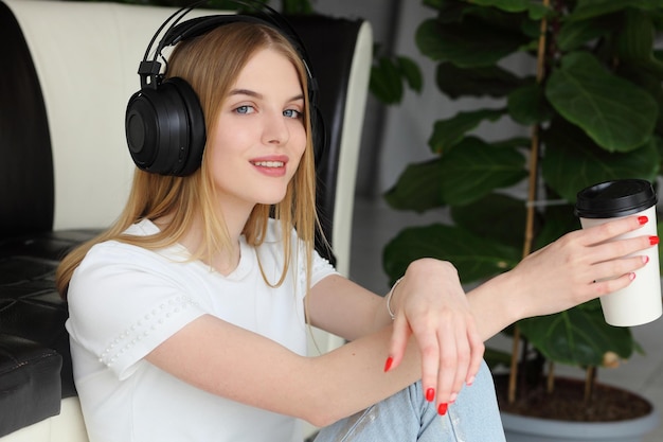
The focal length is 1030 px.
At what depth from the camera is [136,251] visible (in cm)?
116

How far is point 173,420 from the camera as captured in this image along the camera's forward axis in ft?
3.87

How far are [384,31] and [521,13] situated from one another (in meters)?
3.29

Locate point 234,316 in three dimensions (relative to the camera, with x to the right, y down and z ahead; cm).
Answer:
(-12, 12, 125)

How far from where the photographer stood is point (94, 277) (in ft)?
3.60

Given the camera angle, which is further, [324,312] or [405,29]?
[405,29]

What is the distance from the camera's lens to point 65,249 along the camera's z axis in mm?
1818

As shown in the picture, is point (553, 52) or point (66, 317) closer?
point (66, 317)

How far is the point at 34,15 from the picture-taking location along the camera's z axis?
2092 mm

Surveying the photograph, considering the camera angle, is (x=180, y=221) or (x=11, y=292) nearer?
(x=180, y=221)

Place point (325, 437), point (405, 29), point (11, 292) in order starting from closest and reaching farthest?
point (325, 437) < point (11, 292) < point (405, 29)

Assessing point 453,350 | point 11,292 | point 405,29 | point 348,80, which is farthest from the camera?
point 405,29

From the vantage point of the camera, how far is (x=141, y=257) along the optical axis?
1.15 meters

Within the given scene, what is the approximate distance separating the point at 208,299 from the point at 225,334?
0.15 m

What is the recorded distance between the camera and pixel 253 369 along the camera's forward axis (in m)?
1.07

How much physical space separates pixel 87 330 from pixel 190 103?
0.27 metres

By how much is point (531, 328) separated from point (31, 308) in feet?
3.26

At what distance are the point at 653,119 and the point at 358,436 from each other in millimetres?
999

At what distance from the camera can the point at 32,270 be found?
164 cm

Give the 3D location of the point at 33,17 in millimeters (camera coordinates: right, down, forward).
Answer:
(-603, -411, 2090)

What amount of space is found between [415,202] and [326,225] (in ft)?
1.45

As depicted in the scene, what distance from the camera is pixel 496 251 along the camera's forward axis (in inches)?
82.6

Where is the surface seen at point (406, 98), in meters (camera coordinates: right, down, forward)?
(0.38, -0.63, 5.30)
